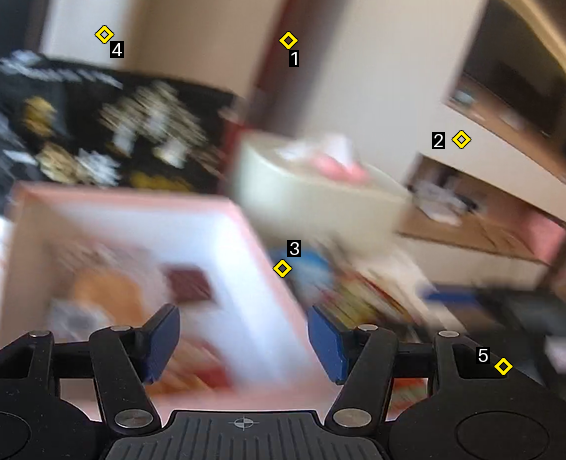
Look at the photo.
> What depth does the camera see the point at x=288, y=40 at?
About 110.4 cm
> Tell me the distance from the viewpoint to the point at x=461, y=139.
About 120.6 cm
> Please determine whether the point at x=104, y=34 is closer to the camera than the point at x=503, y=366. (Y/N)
N
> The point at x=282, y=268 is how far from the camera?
About 35.0 cm
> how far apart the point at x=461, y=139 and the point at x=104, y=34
About 122.4 cm
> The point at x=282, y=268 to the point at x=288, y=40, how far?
About 99.7 cm
